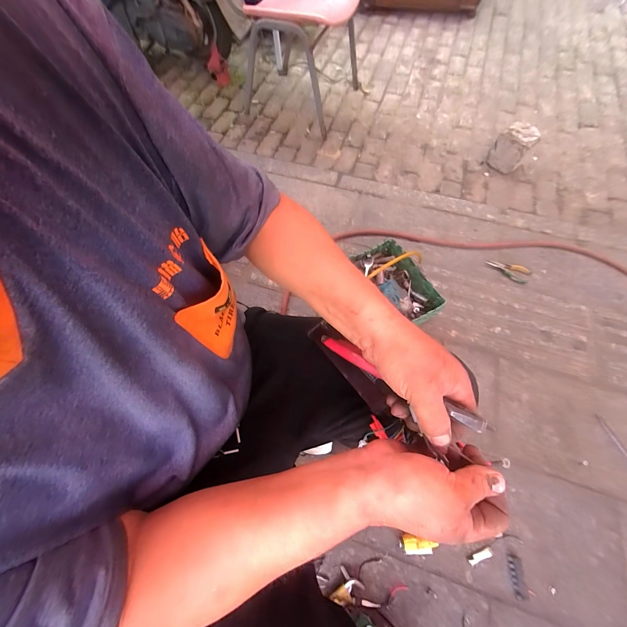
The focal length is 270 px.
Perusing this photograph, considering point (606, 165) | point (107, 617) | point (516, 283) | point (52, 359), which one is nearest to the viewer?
point (52, 359)

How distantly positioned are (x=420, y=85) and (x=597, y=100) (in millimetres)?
1020

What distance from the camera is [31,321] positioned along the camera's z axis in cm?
14.9

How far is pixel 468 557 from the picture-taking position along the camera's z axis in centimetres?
65.0

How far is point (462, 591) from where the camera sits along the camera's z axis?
2.049 ft

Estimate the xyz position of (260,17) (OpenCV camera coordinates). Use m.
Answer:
(-0.212, -1.189, 1.070)

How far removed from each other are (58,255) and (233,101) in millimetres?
1851

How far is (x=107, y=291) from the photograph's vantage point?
0.177 metres

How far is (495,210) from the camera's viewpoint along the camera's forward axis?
120.1cm

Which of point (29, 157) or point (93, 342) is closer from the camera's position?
point (29, 157)

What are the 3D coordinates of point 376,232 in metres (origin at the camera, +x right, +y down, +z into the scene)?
(0.262, -0.336, 1.096)

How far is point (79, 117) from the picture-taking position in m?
0.152

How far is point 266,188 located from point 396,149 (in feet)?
4.418

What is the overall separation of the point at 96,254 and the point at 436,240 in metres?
1.144

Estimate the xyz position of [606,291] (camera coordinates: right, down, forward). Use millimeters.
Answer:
(1094, -83, 994)

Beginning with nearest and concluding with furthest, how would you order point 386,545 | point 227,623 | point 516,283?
point 227,623, point 386,545, point 516,283

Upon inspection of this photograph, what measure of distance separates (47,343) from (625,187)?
6.763 ft

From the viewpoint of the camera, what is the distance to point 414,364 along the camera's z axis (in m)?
0.240

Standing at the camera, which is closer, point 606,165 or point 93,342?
point 93,342

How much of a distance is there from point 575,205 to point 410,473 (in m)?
1.621

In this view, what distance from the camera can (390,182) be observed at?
1.288m

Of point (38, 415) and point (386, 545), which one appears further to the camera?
point (386, 545)

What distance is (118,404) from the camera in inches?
8.73
